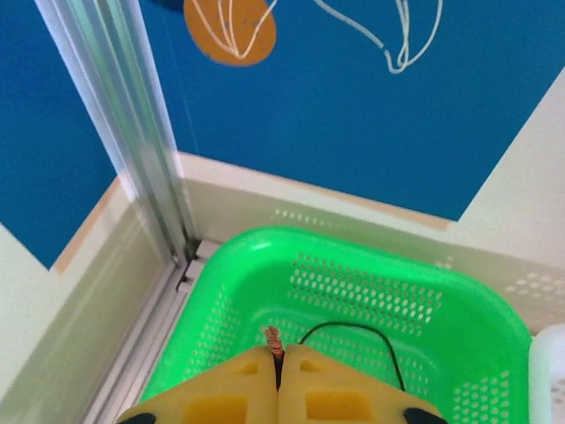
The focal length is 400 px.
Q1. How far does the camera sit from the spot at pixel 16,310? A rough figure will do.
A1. 11 in.

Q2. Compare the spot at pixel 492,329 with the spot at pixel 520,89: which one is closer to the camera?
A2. The spot at pixel 520,89.

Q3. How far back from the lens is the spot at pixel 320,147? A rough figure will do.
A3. 12 in.

